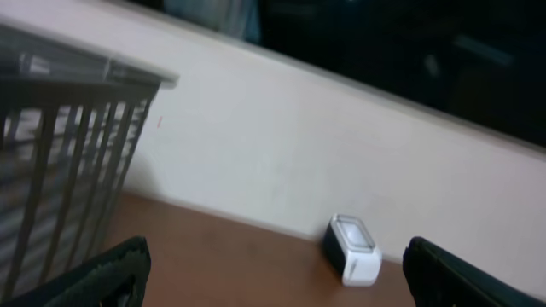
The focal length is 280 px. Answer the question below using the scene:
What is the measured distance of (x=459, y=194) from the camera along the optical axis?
2.213ft

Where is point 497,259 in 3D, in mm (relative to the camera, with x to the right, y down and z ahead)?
(591, 281, 728)

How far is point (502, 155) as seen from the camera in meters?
0.657

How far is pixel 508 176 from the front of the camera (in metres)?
0.671

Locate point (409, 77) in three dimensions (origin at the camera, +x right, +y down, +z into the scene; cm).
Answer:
(30.4, -17.3, 62.2)

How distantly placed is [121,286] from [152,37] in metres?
0.580

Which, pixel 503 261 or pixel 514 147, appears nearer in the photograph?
pixel 514 147

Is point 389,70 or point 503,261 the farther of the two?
point 503,261

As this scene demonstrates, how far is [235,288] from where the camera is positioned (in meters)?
0.427

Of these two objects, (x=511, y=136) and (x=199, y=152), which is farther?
(x=511, y=136)

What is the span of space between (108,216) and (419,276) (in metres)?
0.372

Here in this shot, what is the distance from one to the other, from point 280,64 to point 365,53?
0.192 metres

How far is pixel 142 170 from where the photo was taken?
611 millimetres

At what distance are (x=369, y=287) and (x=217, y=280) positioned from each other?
0.310 meters

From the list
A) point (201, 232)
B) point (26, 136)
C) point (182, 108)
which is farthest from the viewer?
point (182, 108)

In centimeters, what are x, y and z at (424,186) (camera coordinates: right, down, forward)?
(35.9, 7.8, 66.4)

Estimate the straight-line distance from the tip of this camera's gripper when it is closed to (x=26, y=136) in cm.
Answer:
17.1

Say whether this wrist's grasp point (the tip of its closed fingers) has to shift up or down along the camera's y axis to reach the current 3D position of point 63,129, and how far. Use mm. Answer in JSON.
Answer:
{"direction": "up", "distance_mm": 51}

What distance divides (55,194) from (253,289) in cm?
31.8

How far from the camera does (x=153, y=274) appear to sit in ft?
1.312

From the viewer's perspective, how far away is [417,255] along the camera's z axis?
0.287 ft

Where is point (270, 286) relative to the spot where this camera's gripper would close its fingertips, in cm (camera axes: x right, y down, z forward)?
(-0.8, 18.5, 35.9)

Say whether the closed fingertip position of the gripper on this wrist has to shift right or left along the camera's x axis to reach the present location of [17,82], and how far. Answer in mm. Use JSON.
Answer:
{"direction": "left", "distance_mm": 131}

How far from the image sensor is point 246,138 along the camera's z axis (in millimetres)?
610

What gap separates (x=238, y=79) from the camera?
58.0 cm

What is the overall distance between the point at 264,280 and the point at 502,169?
0.631 meters

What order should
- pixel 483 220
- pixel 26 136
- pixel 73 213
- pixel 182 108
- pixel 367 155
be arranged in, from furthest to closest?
1. pixel 483 220
2. pixel 367 155
3. pixel 182 108
4. pixel 73 213
5. pixel 26 136
